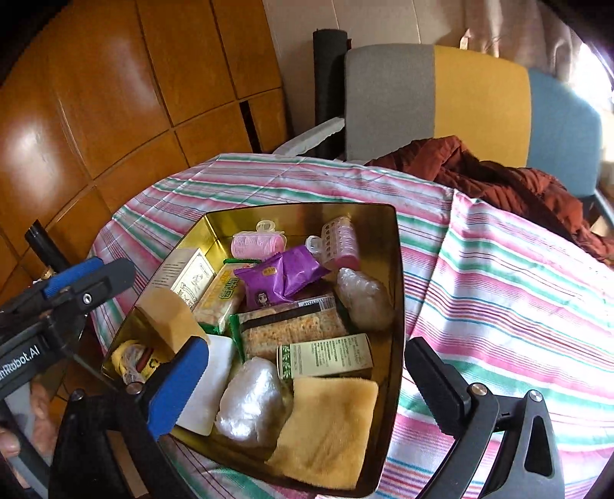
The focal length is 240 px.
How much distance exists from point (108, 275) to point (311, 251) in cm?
20.5

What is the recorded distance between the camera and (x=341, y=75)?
77.2cm

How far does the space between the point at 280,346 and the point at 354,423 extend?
8.7cm

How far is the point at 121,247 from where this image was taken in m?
0.44

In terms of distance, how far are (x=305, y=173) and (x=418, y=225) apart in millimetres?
268

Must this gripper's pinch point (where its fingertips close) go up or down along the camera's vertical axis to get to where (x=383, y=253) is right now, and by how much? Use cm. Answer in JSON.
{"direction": "up", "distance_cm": 5.4}

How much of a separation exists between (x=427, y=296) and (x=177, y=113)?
3.412 feet

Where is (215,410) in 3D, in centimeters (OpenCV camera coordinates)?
(-7.3, 11.5, 15.6)

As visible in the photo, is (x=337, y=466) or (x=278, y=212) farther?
(x=278, y=212)

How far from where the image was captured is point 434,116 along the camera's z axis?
0.63m

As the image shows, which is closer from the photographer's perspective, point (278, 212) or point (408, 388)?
point (408, 388)

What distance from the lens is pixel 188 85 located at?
2.204ft

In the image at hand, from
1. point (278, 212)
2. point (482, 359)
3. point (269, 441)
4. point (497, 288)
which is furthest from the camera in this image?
point (278, 212)

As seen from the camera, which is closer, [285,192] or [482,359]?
[482,359]

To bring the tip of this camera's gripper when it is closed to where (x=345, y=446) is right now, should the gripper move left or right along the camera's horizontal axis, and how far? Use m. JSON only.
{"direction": "right", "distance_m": 0.021}

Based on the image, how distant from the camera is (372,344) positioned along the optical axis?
0.20 m

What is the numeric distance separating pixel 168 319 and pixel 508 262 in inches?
15.39

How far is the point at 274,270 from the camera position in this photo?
235 millimetres

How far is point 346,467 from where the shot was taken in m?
0.10

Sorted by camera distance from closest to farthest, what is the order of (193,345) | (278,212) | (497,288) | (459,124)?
1. (193,345)
2. (497,288)
3. (278,212)
4. (459,124)

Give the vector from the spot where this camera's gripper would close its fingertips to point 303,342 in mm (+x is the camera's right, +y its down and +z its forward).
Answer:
(-3, 22, 51)

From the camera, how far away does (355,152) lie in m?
0.92

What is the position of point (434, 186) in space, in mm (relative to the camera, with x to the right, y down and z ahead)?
(228, -146, 357)

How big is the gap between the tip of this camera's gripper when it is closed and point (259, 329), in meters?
0.09

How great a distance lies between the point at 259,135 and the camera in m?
1.09

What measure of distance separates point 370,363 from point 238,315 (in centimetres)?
13.4

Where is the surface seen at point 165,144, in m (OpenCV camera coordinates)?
(-0.557, -0.494, 0.722)
